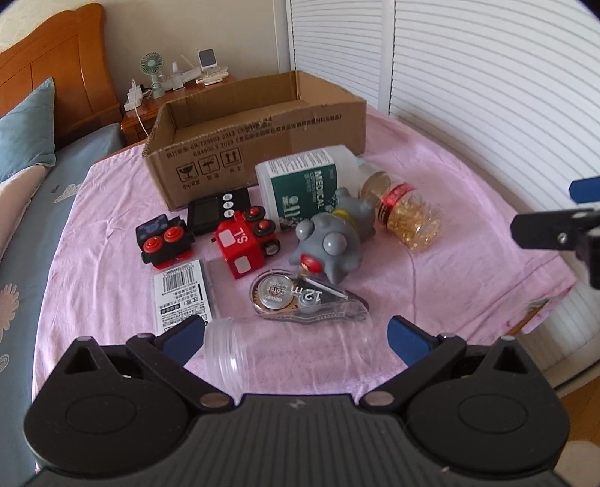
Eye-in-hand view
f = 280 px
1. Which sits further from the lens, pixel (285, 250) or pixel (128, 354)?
pixel (285, 250)
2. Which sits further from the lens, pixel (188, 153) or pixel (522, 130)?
pixel (522, 130)
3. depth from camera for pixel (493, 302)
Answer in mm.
186 mm
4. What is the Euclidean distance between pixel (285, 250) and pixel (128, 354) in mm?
175 mm
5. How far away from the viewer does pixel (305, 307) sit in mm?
195 mm
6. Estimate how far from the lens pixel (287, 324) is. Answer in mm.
196 mm
